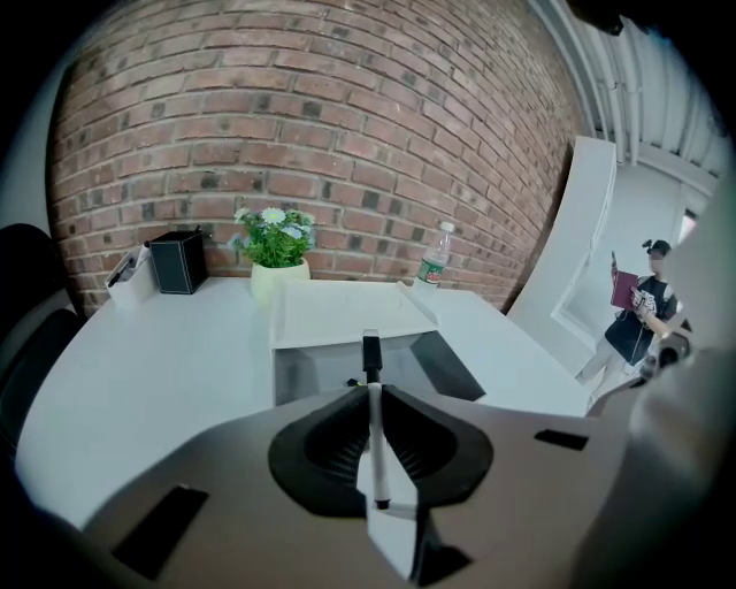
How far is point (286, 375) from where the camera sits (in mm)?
172

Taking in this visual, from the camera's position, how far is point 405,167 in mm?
388

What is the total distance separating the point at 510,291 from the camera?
100.3 cm

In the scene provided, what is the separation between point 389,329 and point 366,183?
36.0cm

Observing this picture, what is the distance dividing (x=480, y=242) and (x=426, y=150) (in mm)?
435

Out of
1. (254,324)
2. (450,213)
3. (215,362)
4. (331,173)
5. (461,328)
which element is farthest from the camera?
(450,213)

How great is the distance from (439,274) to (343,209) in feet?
1.00

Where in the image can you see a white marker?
(374,446)

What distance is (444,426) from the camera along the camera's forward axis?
0.05 metres

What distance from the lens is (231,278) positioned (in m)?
0.36

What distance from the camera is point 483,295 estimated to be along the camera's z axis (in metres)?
0.87

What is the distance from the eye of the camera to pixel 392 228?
0.47 m

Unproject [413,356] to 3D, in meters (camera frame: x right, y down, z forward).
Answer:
(0.073, 0.100, 0.286)

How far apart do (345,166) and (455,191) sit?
1.174 feet

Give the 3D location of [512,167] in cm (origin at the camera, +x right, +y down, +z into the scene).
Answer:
(57.1, -53.1, 48.3)

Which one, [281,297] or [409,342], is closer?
[281,297]

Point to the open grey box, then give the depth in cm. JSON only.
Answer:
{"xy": [322, 368], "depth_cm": 22.3}

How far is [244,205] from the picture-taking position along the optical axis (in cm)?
30.8

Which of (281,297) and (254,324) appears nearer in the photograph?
(281,297)
